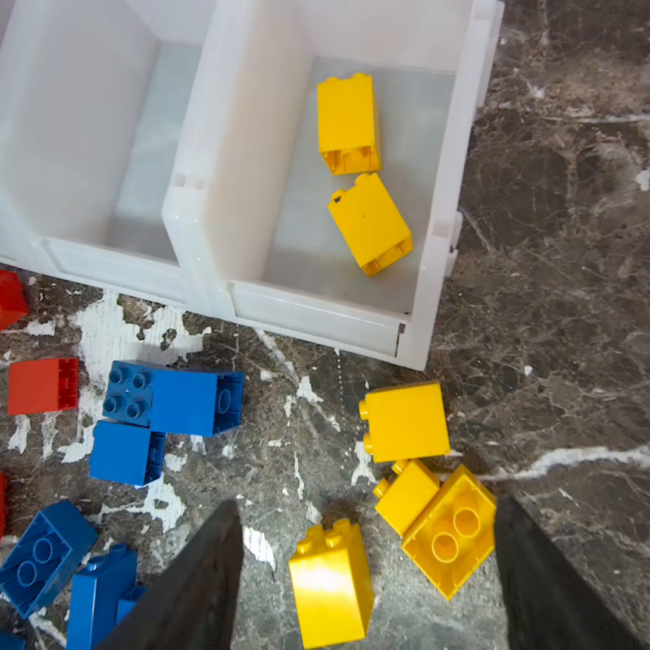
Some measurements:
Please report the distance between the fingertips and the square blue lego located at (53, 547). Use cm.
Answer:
24.9 cm
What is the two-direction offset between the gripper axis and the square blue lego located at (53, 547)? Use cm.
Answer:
left 18.3 cm and down 14.4 cm
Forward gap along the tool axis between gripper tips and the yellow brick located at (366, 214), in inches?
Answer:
5.8 in
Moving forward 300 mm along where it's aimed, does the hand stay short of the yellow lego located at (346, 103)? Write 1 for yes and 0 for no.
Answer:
0
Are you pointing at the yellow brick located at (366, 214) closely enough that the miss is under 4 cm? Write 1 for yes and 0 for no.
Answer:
1
